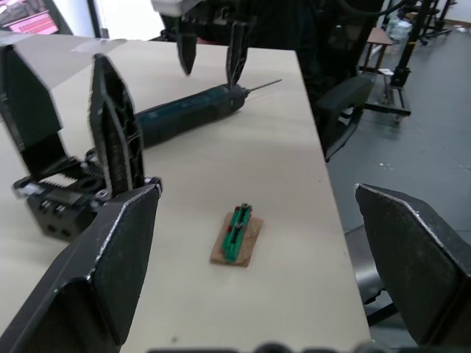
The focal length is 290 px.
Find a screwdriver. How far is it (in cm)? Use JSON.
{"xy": [167, 120], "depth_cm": 33.2}
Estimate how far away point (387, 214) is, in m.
0.08
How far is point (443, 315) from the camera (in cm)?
6.2
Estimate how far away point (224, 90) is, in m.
0.38
